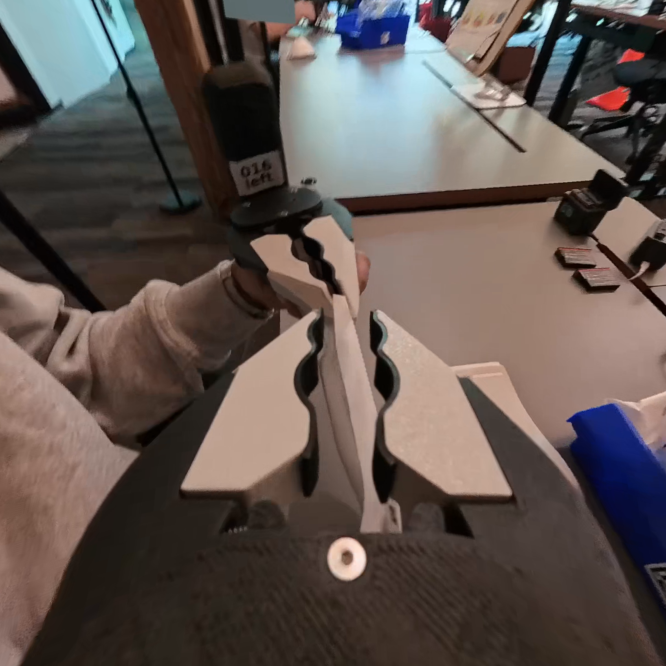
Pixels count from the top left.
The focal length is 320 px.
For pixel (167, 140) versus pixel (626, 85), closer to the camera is pixel (626, 85).
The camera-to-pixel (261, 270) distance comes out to 0.20 m.
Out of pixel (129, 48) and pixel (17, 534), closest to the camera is pixel (17, 534).
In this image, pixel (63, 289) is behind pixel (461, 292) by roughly 1.12 m.
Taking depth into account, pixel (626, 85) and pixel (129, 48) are 6.10 m apart.
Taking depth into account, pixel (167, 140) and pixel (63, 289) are 1.85 m apart.
